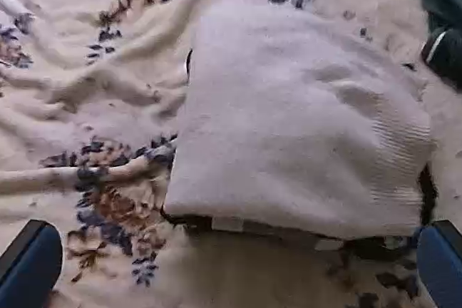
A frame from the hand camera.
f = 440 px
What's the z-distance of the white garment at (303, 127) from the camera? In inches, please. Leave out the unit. 15.2
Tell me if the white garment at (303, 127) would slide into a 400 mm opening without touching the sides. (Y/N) Y
